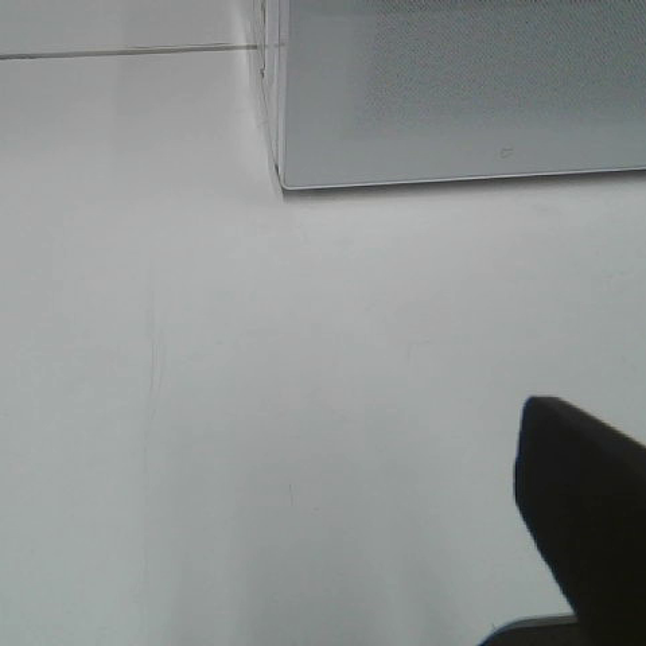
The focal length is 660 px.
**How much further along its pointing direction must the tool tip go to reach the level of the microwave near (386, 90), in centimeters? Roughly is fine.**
Approx. 39cm.

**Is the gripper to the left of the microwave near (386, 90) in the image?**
Yes.

